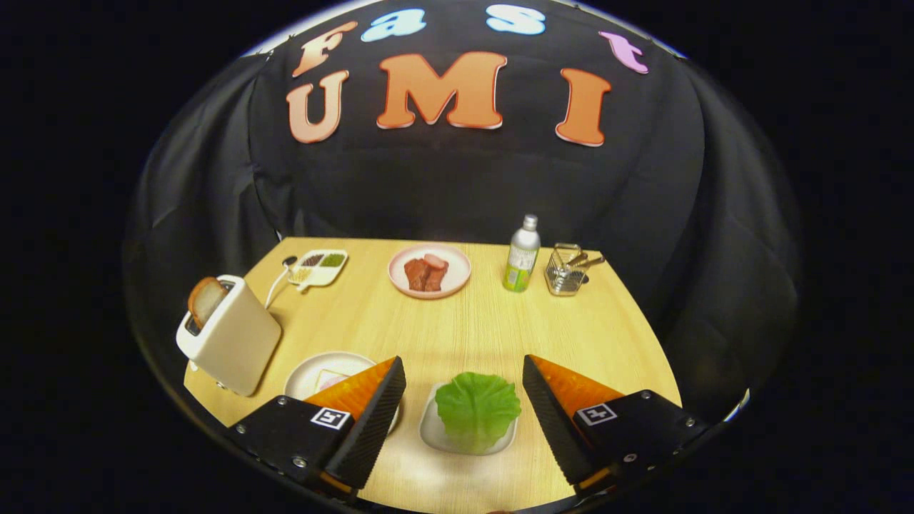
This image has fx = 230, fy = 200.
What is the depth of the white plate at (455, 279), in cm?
57.8
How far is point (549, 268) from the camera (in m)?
0.552
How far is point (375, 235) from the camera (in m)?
0.829
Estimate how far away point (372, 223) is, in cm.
79.6
